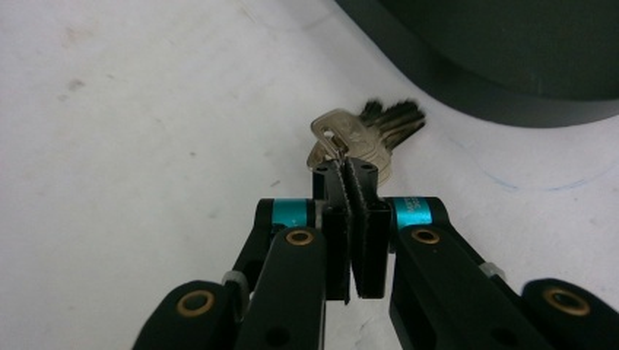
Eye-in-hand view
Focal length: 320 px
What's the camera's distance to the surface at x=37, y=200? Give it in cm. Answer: Approx. 16.2 cm.
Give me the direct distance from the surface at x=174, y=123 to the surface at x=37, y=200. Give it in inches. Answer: Approx. 3.2 in.
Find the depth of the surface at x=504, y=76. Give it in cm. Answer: Approx. 14.1 cm.
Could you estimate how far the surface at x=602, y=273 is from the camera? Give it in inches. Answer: Approx. 4.8 in.
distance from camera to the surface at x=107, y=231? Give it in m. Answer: Approx. 0.153 m.
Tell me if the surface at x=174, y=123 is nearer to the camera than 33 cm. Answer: Yes.
